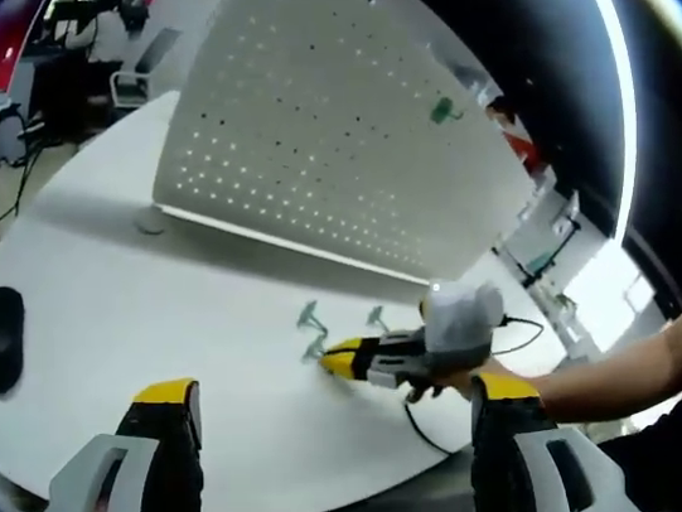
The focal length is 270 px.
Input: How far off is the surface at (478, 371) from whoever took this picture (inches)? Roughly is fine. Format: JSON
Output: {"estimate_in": 8}
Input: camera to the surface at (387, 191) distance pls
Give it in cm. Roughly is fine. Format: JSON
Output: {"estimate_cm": 42}
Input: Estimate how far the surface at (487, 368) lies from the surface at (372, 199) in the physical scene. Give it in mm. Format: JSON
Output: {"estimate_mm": 300}
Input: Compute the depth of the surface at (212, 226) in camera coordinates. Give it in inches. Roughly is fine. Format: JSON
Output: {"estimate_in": 14}
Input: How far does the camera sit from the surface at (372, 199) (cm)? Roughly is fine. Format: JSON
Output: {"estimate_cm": 42}
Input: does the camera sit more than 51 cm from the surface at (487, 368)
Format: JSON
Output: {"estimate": false}
